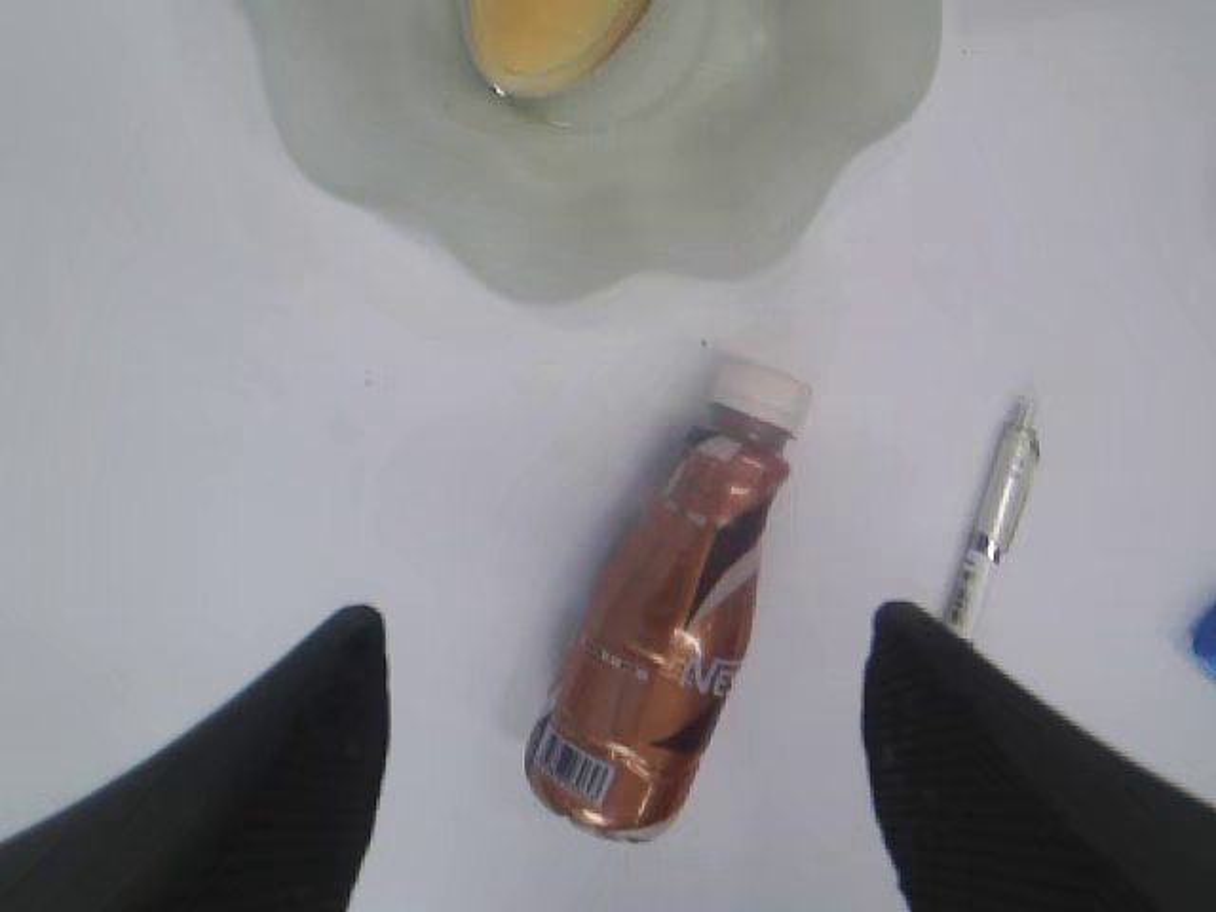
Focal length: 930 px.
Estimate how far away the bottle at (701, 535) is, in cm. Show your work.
Physical size ≈ 16.0 cm
Edge pixels: (583, 828), (768, 370)
Apparent size = √((768 − 583)² + (828 − 370)²) = 494 px
Depth = focal length × physical size ÷ apparent size = 930 × 16.0 ÷ 494 = 30.1 cm
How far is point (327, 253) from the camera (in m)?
0.334
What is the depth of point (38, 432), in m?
0.333
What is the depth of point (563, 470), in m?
0.347
